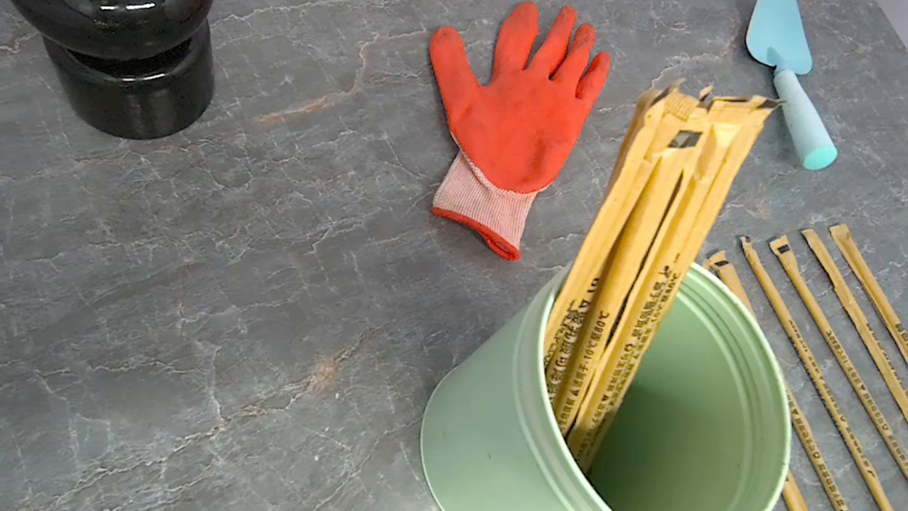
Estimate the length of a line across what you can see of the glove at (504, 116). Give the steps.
True size ≈ 11.0 cm
Opposite edges: (437, 83), (571, 149)
Size in the image = √((571 - 437)² + (149 - 83)²) = 149 px
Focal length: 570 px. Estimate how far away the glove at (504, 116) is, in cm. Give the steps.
Depth = focal length · true size / size in the image = 570 · 11.0 / 149 = 42.1 cm
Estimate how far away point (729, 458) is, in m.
0.23
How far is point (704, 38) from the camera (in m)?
0.54
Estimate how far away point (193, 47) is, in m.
0.33
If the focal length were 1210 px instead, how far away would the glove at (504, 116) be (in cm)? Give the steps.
Depth = focal length · true size / size in the image = 1210 · 11.0 / 149 = 89.3 cm
